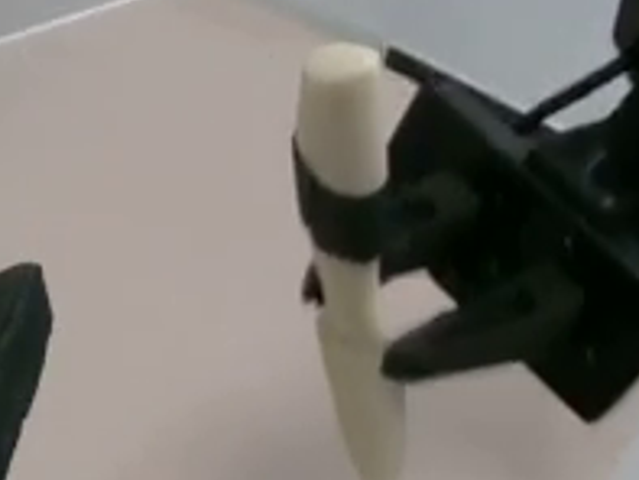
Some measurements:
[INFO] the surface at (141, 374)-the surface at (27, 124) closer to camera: The surface at (141, 374)
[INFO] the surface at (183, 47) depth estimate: 40.5 in
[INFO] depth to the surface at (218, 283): 29.6 in
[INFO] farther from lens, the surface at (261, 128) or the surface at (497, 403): The surface at (261, 128)
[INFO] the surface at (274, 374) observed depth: 27.0 in
